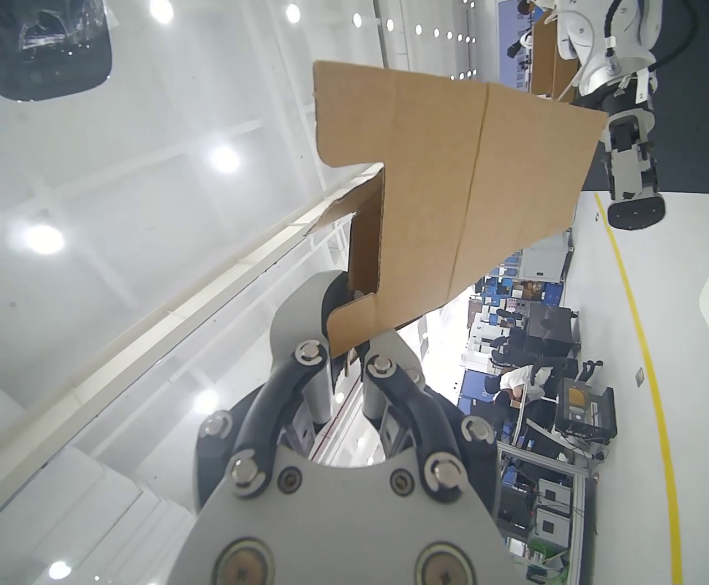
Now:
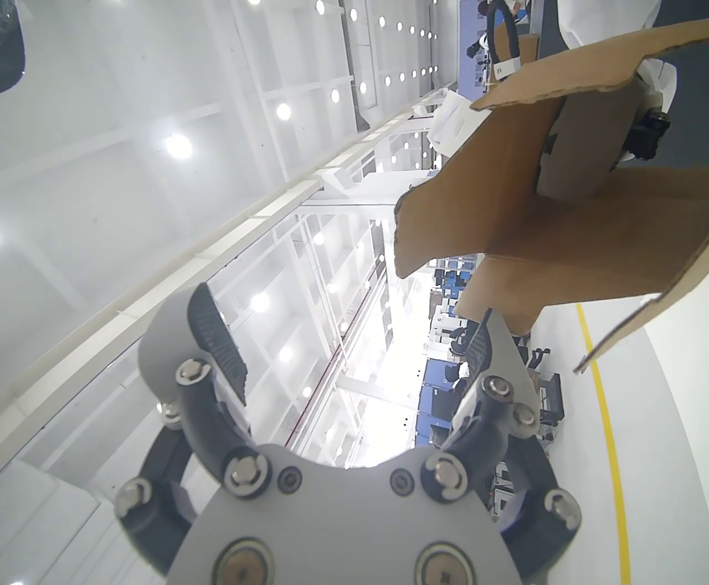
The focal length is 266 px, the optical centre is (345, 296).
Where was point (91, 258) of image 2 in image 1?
[146, 263]
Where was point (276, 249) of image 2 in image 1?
[313, 256]
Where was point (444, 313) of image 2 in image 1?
[484, 321]
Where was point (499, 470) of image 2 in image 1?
[542, 489]
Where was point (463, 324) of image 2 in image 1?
[505, 333]
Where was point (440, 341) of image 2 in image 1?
[479, 350]
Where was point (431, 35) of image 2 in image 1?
[469, 39]
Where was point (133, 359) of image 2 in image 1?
[180, 354]
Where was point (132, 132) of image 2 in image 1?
[184, 147]
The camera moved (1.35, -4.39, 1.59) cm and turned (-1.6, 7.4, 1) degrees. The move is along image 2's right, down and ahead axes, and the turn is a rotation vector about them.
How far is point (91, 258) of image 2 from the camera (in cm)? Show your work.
In image 1: (146, 263)
Lens distortion: too large to triangulate
Depth by eye ≈ 537.8 cm
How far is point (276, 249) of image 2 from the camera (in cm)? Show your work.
In image 1: (313, 256)
Lens distortion: small
With the camera's turn undone = (313, 256) rotated by (1.6, -7.4, -1) degrees = (276, 248)
Disparity in y = 248 - 249 = -1 px, too small to triangulate
Depth by eye ≈ 979.8 cm
